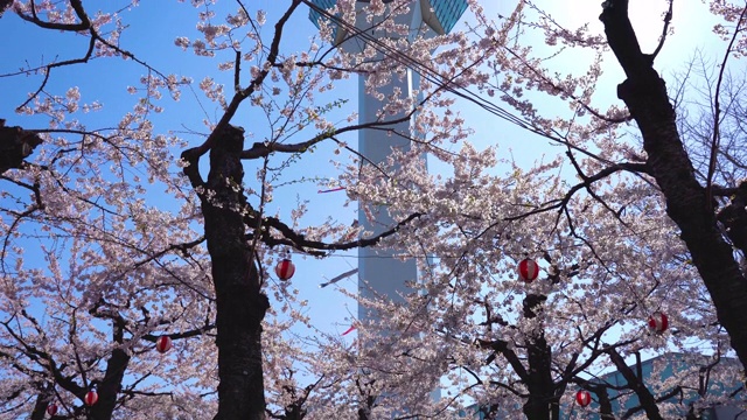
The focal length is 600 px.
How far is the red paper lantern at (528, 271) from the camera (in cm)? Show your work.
Opposite edges: (528, 257), (528, 283)
True span ~ 22.5 cm
Span in pixels = 283 - 257 = 26 px
Distance = focal length * true span / span in pixels = 600 * 22.5 / 26 = 519.2 cm
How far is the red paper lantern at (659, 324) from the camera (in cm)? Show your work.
Opposite edges: (658, 311), (658, 334)
True span ~ 21.7 cm
Span in pixels = 334 - 311 = 23 px
Distance = focal length * true span / span in pixels = 600 * 21.7 / 23 = 566.1 cm
